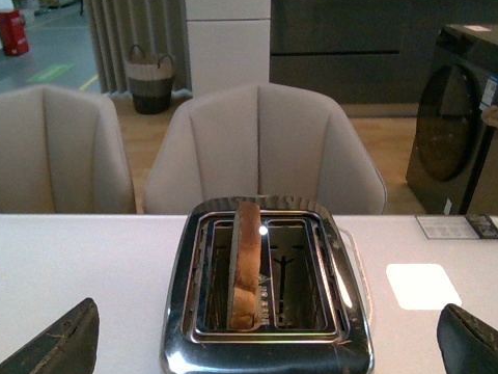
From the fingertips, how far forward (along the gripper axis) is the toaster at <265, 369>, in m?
~0.111 m.

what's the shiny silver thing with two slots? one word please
toaster

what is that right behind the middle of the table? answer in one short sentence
it's a beige padded chair.

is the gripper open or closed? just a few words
it's wide open

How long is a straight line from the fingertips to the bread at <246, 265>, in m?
~0.210 m.

